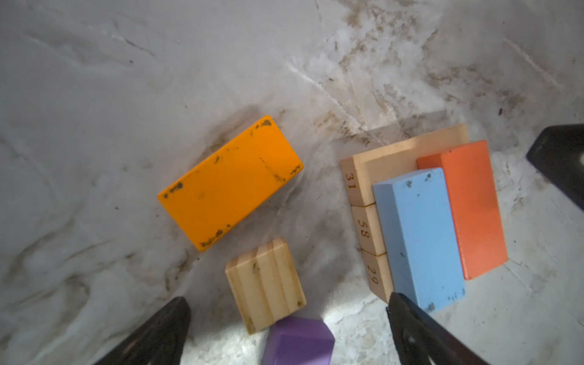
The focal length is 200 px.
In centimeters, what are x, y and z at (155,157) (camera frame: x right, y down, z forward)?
(-6.2, -1.5, 9.5)

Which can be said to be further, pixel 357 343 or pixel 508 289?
pixel 508 289

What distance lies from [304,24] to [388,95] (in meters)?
0.061

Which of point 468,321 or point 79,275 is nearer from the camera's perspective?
point 79,275

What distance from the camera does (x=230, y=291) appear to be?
4.06 inches

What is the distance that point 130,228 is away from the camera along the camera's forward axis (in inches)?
3.67

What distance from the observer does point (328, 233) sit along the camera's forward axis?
115 millimetres

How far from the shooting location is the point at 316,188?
0.114 meters

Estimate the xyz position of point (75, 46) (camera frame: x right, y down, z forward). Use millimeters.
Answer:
(-91, -58, 88)

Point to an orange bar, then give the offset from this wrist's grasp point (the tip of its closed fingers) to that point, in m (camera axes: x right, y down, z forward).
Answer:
(230,183), offset (-0.025, -0.054, -0.005)

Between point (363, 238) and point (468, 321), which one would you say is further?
point (468, 321)

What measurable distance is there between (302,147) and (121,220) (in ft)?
0.299

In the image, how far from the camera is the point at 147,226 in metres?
0.095

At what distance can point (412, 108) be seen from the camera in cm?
12.8

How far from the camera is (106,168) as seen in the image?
91 mm

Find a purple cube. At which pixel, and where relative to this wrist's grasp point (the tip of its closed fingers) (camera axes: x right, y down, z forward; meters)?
[300, 341], offset (0.006, 0.015, 0.002)

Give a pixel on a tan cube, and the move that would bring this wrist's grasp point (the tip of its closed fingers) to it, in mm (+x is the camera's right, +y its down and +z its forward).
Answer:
(265, 284), offset (-10, -11, -1)

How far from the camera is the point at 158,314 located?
0.262 ft

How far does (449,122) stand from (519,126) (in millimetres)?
64

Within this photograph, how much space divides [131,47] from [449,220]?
0.164 metres
